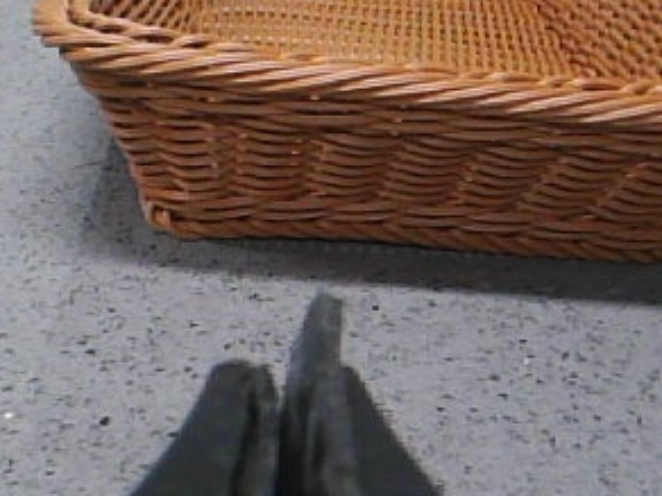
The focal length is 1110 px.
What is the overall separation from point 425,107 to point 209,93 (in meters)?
0.054

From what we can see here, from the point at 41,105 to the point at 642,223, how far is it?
0.712 feet

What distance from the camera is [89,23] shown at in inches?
10.96

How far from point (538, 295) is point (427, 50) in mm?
188

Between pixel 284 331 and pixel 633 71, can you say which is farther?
pixel 633 71

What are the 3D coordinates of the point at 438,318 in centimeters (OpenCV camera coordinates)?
(2.9, 1.9, 30.3)

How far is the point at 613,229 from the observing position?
32.6cm

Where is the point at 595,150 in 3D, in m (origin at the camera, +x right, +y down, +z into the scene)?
(0.069, -0.026, 0.292)

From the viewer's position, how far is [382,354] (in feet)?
0.931

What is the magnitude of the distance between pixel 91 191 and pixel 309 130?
0.308ft

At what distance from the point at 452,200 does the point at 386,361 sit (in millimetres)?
56

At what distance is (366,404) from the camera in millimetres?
108

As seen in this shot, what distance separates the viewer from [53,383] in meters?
0.257

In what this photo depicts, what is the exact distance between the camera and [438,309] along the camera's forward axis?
0.307 meters

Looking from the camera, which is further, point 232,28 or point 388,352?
point 232,28

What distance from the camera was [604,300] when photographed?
0.324m

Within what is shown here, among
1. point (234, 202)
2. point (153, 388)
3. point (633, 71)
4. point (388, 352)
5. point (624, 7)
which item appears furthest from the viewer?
point (624, 7)

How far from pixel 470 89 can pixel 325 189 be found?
5.4 centimetres

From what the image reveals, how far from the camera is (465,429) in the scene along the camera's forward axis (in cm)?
26.0

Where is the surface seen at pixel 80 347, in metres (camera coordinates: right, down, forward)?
(-0.061, 0.024, 0.271)

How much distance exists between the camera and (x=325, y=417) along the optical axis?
103 millimetres

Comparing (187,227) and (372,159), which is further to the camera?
(187,227)

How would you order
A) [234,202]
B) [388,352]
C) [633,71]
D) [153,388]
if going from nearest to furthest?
[153,388]
[388,352]
[234,202]
[633,71]
